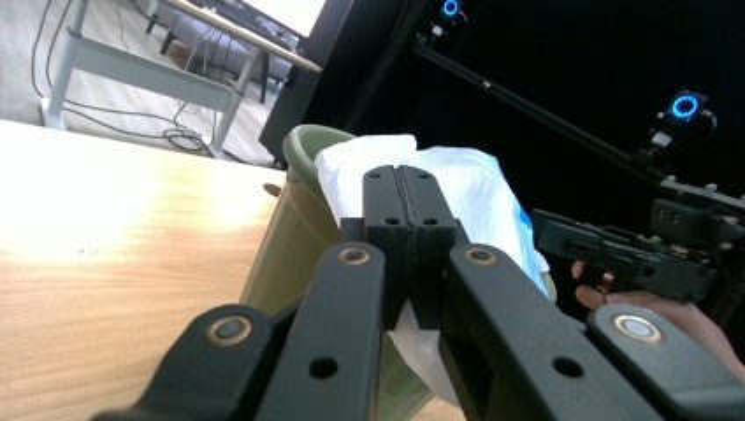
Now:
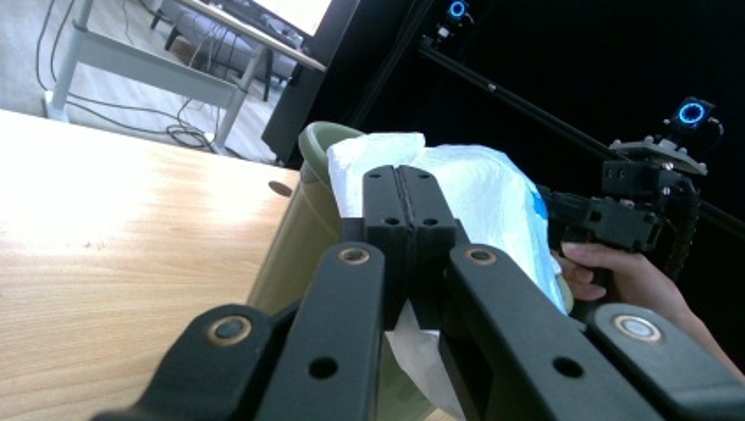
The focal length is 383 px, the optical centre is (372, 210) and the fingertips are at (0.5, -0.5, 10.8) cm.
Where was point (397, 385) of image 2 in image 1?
[388, 378]
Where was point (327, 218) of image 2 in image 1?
[311, 220]
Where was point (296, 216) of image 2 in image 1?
[282, 218]
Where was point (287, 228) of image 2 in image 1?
[274, 230]
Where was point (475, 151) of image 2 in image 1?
[466, 156]
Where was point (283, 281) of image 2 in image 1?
[271, 282]
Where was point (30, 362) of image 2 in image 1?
[24, 367]
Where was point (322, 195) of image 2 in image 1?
[304, 197]
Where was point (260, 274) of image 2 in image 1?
[251, 275]
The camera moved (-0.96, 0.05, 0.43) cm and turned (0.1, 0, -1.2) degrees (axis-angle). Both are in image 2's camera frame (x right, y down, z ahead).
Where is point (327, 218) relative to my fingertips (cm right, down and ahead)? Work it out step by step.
Same point in image 1: (311, 220)
Lens distortion: small
Without the rotation = (311, 220) rotated by (-0.1, 0, 1.2) degrees = (311, 219)
Disparity in x = 311 - 327 = -16 px
Pixels from centre = 311 - 372 = -61 px
Depth = (focal length * move right - pixels from centre * move ahead) / disparity = (383 * (-0.96) - (-61) * 0.43) / (-16) = (-367.68 - (-26.23)) / (-16) = -341.45 / (-16) = 21.3 cm
Right of the camera = (x - centre x) * depth / focal length = (327 - 372) * 21.3 / 383 = -2.5 cm
Down from the camera = (y - centre y) * depth / focal length = (218 - 210) * 21.3 / 383 = 0.4 cm
Offset = (right, down, depth) - fingertips = (-2.5, 0.4, 21.3) - (0.5, -0.5, 10.8) = (-3.0, 0.9, 10.5) cm
Would the fingertips close on that exact spot? no
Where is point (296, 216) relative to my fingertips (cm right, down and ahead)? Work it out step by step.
Same point in image 1: (282, 218)
Lens distortion: small
Without the rotation = (282, 218) rotated by (-0.1, 0, 1.2) degrees = (282, 217)
Disparity in x = 282 - 296 = -14 px
Pixels from centre = 282 - 372 = -90 px
Depth = (focal length * move right - pixels from centre * move ahead) / disparity = (383 * (-0.96) - (-90) * 0.43) / (-14) = (-367.68 - (-38.7)) / (-14) = -328.98 / (-14) = 23.5 cm
Right of the camera = (x - centre x) * depth / focal length = (296 - 372) * 23.5 / 383 = -4.7 cm
Down from the camera = (y - centre y) * depth / focal length = (216 - 210) * 23.5 / 383 = 0.4 cm
Offset = (right, down, depth) - fingertips = (-4.7, 0.4, 23.5) - (0.5, -0.5, 10.8) = (-5.2, 0.9, 12.7) cm
Would the fingertips close on that exact spot? no
